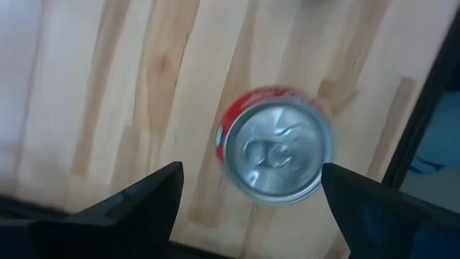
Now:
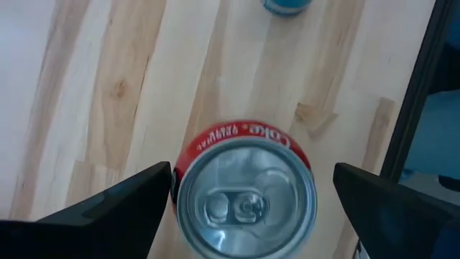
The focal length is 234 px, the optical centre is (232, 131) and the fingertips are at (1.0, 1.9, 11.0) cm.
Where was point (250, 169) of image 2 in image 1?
[282, 124]
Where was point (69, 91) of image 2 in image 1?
[119, 65]
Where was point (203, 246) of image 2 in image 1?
[243, 183]
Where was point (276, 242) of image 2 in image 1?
[298, 183]
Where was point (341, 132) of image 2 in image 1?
[362, 106]
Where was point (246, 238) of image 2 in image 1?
[275, 178]
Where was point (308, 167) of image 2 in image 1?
[330, 124]
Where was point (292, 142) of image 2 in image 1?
[318, 104]
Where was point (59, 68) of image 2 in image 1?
[110, 45]
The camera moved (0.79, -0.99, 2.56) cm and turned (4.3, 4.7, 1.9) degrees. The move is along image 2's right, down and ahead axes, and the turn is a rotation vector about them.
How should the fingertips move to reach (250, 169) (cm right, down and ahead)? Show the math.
Same point in image 1: (282, 124)
Lens distortion: small
Corrected for the turn = (282, 124) rotated by (-4.3, -4.7, -1.9) degrees = (262, 140)
Disparity in y = 140 - 169 = -29 px
Pixels from centre = 140 - 131 = 9 px
Depth = (focal length · move down - pixels from centre · move ahead) / disparity = (234 · (-0.99) - 9 · 2.56) / (-29) = (-231.66 - 23.04) / (-29) = -254.7 / (-29) = 8.8 cm
Right of the camera = (x - centre x) · depth / focal length = (250 - 232) · 8.8 / 234 = 0.7 cm
Down from the camera = (y - centre y) · depth / focal length = (169 - 131) · 8.8 / 234 = 1.4 cm
From the fingertips = (right, down, depth) - fingertips = (0.7, 1.4, 8.8) - (1.0, 1.9, 11.0) = (-0.3, -0.5, -2.2) cm
Between the fingers? maybe
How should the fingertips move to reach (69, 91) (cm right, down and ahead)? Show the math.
Same point in image 1: (119, 65)
Lens distortion: small
Corrected for the turn = (119, 65) rotated by (-4.3, -4.7, -1.9) degrees = (95, 85)
Disparity in x = 95 - 69 = 26 px
Pixels from centre = 95 - 232 = -137 px
Depth = (focal length · move right - pixels from centre · move ahead) / disparity = (234 · 0.79 - (-137) · 2.56) / 26 = (184.86 - (-350.72)) / 26 = 535.58 / 26 = 20.6 cm
Right of the camera ≈ -14.5 cm
Down from the camera ≈ -3.6 cm
From the fingertips = (right, down, depth) - fingertips = (-14.5, -3.6, 20.6) - (1.0, 1.9, 11.0) = (-15.5, -5.5, 9.6) cm
Between the fingers? no
